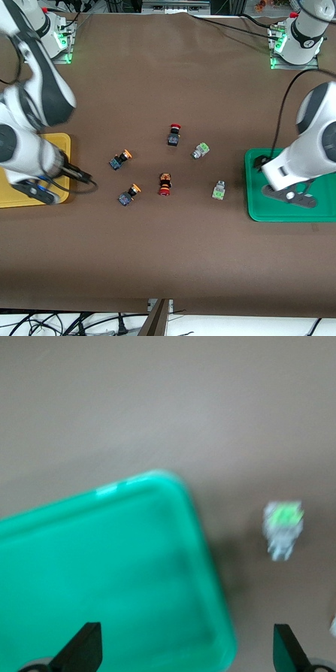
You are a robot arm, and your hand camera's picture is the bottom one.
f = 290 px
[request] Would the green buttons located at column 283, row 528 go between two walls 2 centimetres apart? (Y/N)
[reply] N.
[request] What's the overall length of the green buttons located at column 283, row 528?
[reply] Roughly 7.8 centimetres at its longest.
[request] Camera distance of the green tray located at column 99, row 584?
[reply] It's about 37.1 centimetres away.
